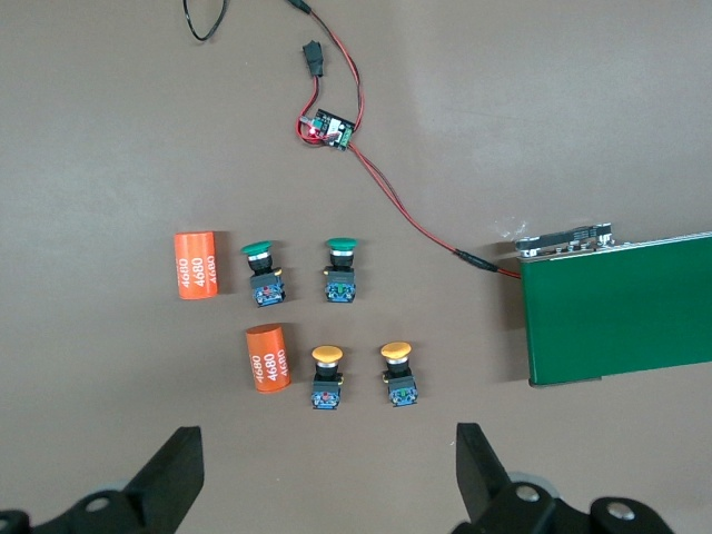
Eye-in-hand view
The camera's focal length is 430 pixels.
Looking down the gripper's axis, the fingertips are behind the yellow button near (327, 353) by three hundred eighty-eight millimetres.
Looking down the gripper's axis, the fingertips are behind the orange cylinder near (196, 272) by three hundred sixty-one millimetres.
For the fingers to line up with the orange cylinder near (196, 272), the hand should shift one hundred eighty-eight millimetres to the left.
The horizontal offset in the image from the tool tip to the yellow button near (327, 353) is thirty-two millimetres to the left.
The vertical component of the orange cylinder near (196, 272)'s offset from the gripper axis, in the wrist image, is thirty-one millimetres up.
